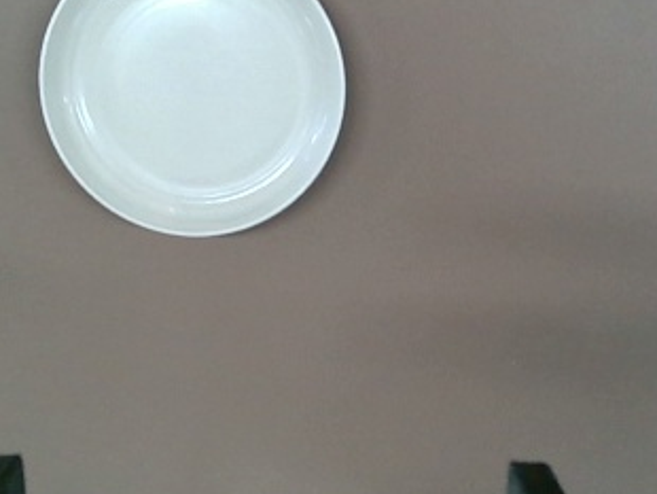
> what depth is the beige plate at pixel (x=196, y=83) at
about 545 millimeters
> How far away does the point at (x=397, y=13) sit from the point where this was shot?
about 538 millimeters
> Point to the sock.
sock not found
> If you stretched a string from the point at (x=166, y=153) straight to the point at (x=386, y=94), how long would it be?
about 156 millimeters
